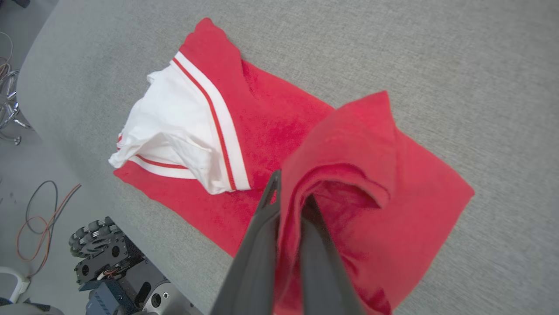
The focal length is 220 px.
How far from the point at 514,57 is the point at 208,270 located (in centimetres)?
31.7

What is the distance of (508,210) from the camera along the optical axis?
0.458 feet

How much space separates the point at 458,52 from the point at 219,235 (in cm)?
25.6

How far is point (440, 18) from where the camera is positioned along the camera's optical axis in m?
0.176

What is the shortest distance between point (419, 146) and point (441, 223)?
0.056 m

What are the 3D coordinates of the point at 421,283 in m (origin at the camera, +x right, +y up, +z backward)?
(0.102, -0.089, -0.148)

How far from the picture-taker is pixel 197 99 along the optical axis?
20.4cm

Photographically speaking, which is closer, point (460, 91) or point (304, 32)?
point (460, 91)

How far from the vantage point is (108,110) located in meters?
0.276

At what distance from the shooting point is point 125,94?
266 mm

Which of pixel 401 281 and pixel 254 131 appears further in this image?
pixel 254 131

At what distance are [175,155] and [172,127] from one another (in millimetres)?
28

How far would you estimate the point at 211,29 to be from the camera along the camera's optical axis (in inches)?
8.57

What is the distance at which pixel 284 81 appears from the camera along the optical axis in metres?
0.198

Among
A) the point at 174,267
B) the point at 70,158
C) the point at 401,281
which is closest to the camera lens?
the point at 401,281

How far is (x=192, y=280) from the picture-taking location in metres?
0.211

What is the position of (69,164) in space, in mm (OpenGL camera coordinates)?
(-302, -10, -302)

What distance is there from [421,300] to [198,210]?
7.69 inches

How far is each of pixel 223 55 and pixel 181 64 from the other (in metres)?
0.045

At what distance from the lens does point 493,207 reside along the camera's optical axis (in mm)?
143

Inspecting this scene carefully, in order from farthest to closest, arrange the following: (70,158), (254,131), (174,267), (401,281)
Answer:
(70,158) → (174,267) → (254,131) → (401,281)

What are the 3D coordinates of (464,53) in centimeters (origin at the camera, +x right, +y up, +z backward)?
(14.9, 8.3, -16.6)

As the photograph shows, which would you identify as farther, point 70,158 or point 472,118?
point 70,158
